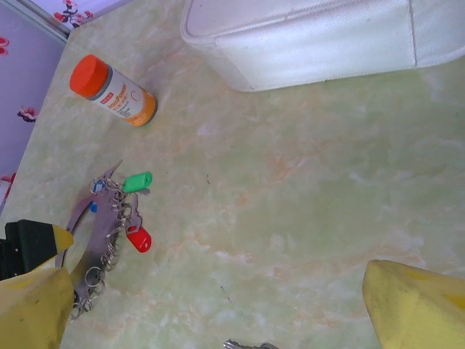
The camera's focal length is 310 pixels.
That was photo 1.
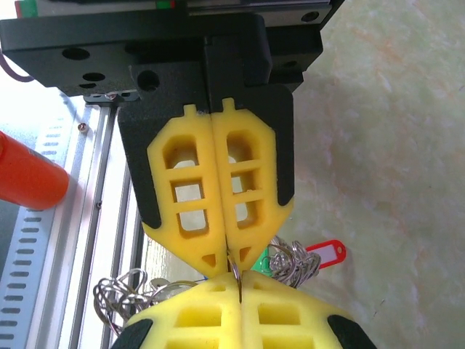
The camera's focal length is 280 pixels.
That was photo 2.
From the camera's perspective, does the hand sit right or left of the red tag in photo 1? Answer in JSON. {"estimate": "right"}
